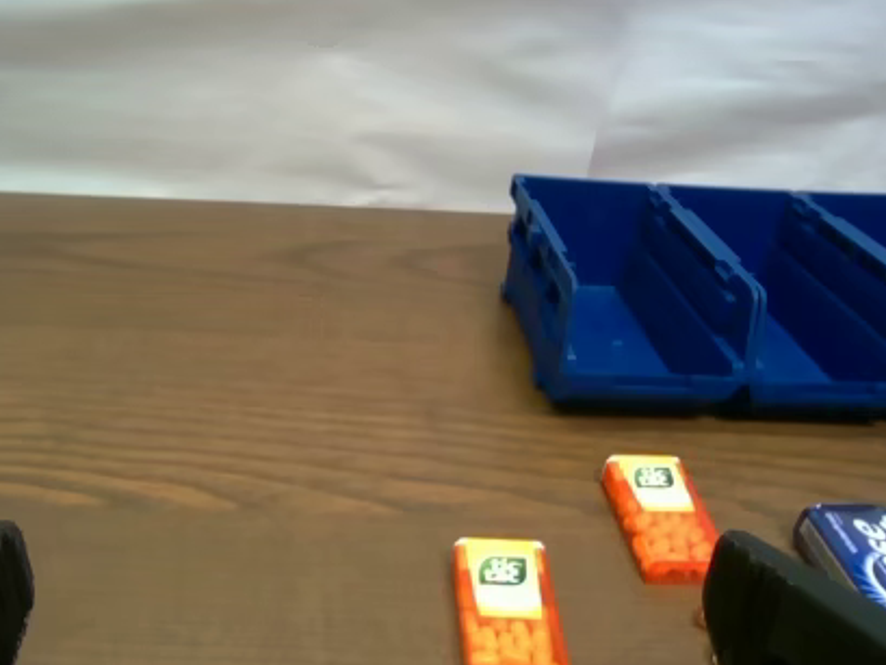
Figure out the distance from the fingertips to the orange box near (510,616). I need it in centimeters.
20.3 cm
